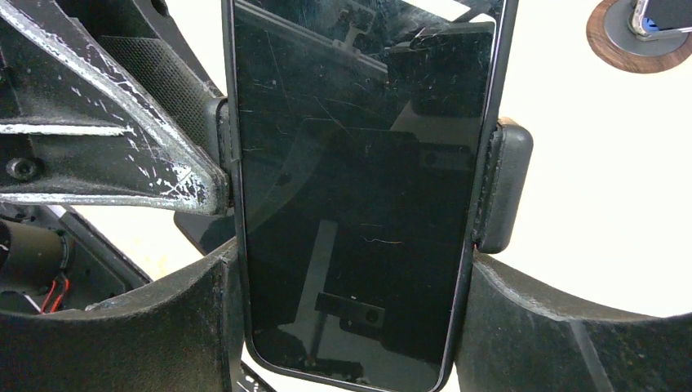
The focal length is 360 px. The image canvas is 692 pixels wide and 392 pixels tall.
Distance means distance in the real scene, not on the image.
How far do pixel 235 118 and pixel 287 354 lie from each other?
80mm

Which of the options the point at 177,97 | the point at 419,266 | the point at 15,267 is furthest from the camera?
the point at 15,267

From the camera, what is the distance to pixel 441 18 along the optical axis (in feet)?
0.278

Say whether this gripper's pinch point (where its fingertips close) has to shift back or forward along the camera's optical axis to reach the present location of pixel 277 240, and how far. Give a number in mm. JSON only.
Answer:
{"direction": "back", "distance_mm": 38}

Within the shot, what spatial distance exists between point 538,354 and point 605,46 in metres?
0.381

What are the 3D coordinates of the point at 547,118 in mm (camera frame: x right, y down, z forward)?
(183, -78, 331)

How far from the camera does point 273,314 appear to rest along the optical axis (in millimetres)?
119

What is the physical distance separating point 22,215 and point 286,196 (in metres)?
0.436

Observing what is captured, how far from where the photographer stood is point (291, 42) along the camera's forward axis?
0.092m

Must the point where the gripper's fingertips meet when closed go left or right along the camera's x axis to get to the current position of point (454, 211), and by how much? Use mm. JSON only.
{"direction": "right", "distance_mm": 30}

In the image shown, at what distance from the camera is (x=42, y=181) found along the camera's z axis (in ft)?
0.391

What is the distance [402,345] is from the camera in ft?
0.374

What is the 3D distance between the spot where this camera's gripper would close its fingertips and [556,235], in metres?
0.233

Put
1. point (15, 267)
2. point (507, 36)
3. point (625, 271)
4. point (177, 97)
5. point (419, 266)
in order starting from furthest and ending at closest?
point (15, 267)
point (625, 271)
point (177, 97)
point (419, 266)
point (507, 36)

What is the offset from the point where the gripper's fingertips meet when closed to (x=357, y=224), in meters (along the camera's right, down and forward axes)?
(0.003, -0.009, -0.045)

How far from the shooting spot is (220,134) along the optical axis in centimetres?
10.7

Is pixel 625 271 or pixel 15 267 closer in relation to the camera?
pixel 625 271

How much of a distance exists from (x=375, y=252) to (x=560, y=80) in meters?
0.330

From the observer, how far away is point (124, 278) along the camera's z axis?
0.350 m

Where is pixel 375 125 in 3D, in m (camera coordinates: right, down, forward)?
(0.006, -0.020, 0.095)

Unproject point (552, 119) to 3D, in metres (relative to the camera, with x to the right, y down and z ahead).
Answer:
(0.187, -0.077, 0.330)

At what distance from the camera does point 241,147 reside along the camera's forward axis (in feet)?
0.340

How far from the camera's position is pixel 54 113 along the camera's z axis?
0.110 meters

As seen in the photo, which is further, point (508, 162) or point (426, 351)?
point (426, 351)

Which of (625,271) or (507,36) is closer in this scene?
(507,36)

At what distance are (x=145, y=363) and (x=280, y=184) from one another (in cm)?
5.6
